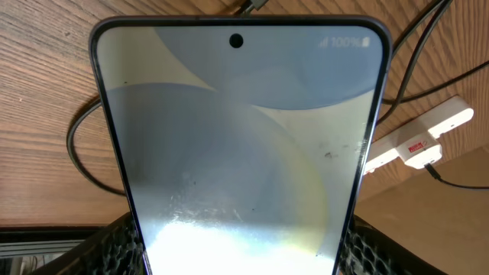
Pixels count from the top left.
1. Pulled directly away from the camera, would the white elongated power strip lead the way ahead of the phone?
yes
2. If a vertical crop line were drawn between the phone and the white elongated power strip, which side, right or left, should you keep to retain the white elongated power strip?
right
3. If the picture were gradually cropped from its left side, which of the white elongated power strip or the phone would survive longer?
the white elongated power strip
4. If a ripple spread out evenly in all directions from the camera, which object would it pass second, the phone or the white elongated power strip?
the white elongated power strip
